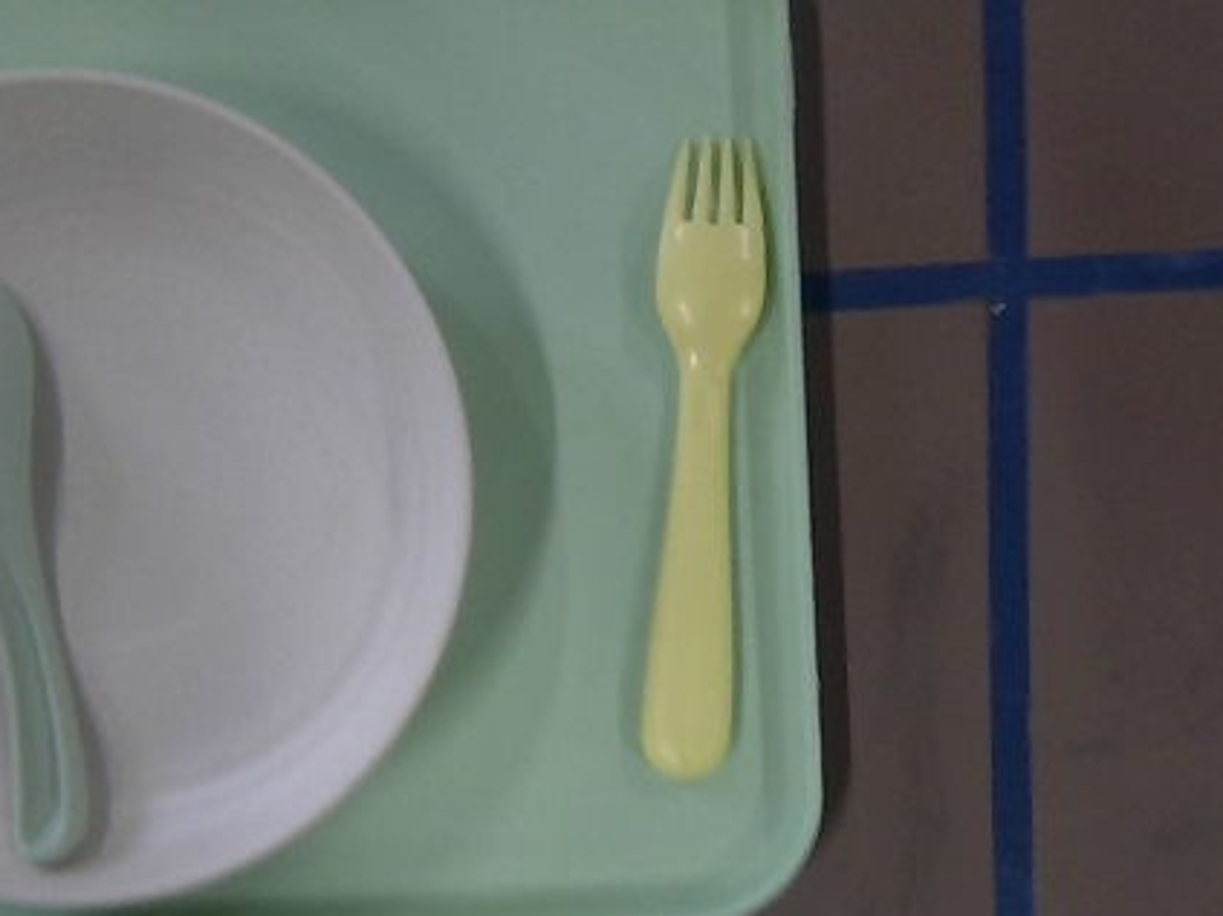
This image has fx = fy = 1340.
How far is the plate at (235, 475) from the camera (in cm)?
32.2
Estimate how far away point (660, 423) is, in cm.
33.0
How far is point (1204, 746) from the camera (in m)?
0.33
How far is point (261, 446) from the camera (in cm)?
33.5
